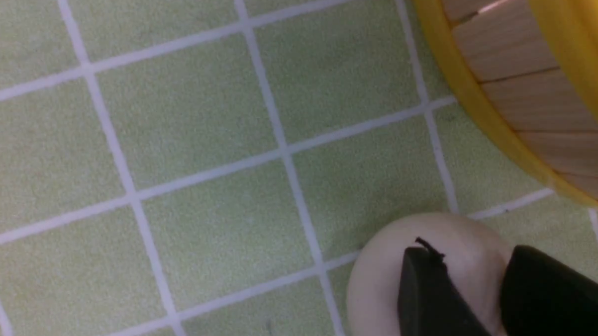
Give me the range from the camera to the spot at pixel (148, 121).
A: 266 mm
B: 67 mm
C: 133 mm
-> C
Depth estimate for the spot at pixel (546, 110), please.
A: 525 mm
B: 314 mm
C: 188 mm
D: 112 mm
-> D
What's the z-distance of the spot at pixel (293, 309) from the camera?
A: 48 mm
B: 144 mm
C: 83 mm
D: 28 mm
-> B
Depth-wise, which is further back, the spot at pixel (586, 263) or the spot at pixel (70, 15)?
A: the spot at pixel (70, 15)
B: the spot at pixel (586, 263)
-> B
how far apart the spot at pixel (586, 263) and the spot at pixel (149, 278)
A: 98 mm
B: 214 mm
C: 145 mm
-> C
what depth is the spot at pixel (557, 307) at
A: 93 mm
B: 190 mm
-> A
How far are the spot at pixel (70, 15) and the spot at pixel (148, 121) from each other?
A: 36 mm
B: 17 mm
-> A
